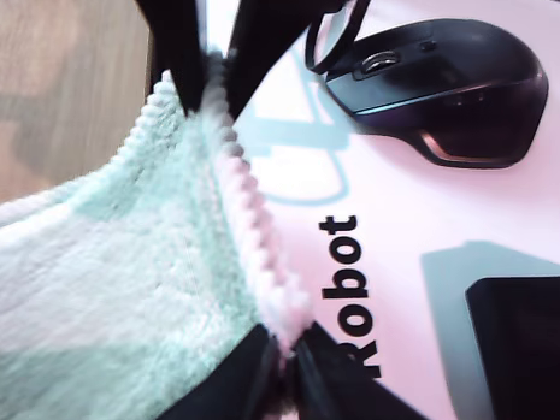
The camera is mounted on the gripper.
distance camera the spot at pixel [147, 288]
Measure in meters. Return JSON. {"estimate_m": 0.191}
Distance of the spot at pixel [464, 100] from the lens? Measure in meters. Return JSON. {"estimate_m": 0.299}
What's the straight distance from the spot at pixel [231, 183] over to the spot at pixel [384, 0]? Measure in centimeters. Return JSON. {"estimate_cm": 27.7}
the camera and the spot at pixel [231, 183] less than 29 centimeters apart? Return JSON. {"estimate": true}
